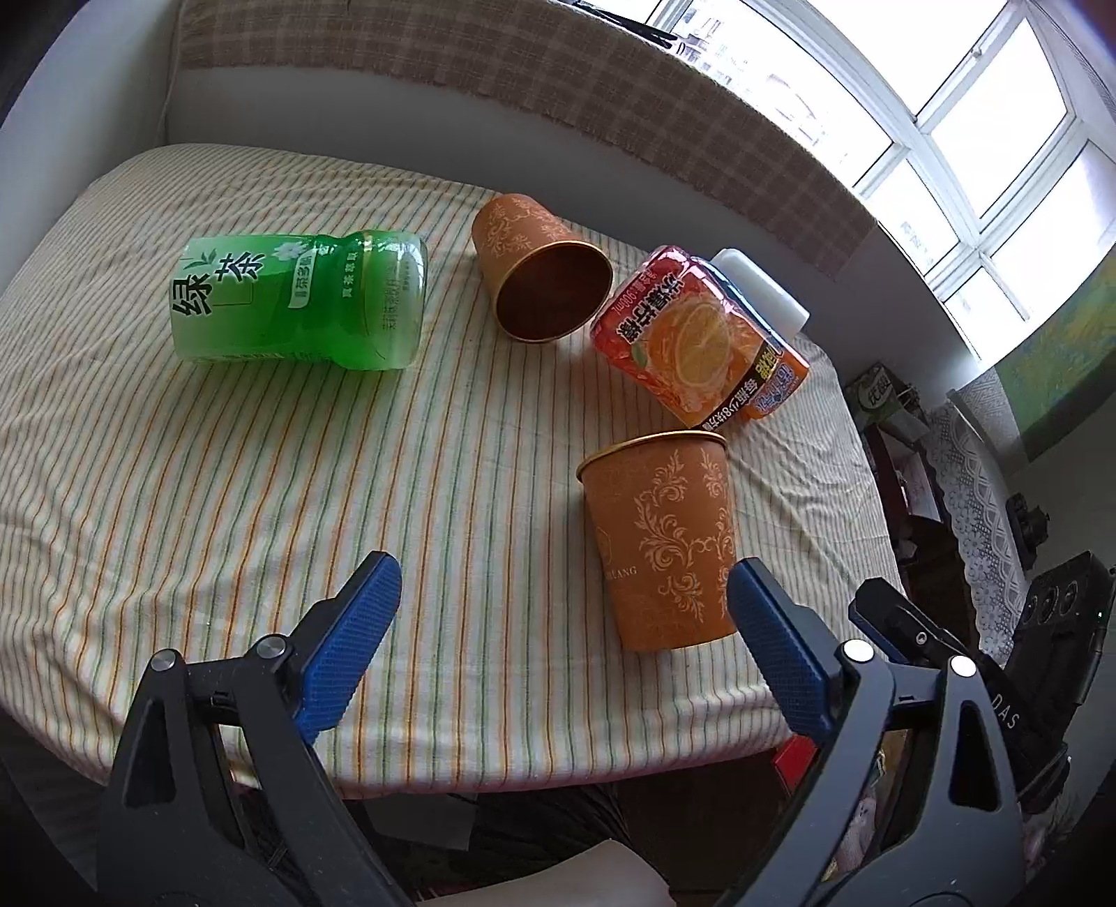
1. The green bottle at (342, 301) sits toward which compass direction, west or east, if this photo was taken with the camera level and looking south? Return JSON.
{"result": "east"}
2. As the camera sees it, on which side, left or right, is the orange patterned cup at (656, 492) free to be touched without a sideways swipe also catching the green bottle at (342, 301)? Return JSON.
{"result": "right"}
